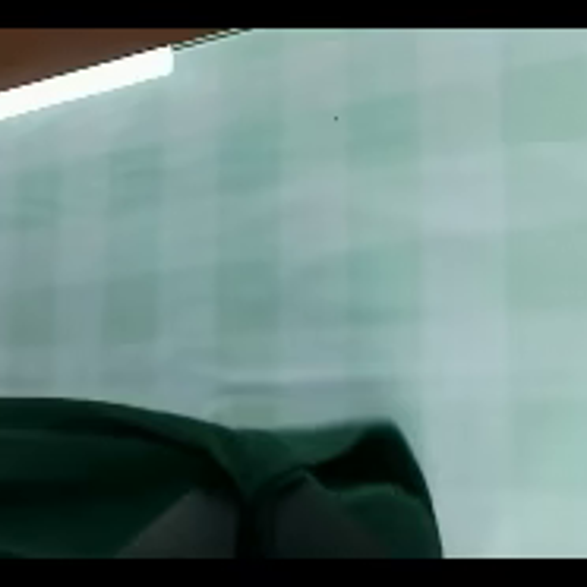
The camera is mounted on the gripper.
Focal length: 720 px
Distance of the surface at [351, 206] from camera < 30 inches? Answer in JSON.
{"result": true}

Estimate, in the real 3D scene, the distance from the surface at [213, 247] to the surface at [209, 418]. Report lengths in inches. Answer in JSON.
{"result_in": 3.9}

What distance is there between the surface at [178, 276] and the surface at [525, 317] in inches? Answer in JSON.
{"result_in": 7.6}

